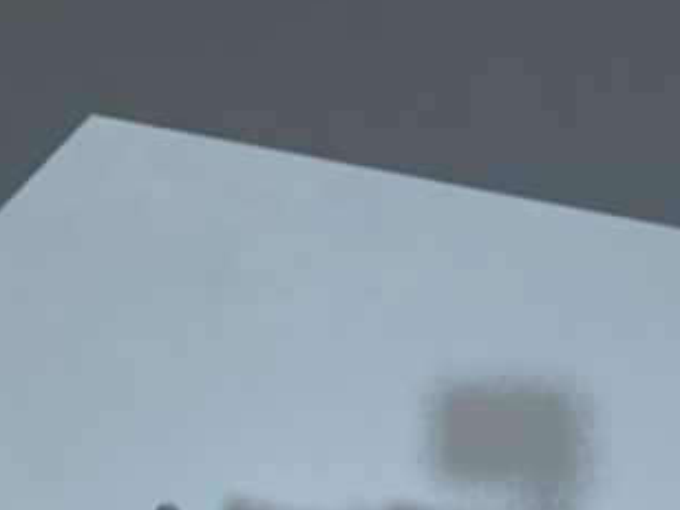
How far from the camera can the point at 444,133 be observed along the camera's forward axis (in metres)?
1.723

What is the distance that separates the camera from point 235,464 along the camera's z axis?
0.868ft

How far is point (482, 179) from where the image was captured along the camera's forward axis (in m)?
1.583

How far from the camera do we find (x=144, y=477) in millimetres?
265

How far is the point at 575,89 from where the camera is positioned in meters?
1.741

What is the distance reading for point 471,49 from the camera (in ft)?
6.386

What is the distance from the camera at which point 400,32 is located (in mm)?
2090

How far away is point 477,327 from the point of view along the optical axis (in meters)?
0.300

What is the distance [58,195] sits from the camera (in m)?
0.436
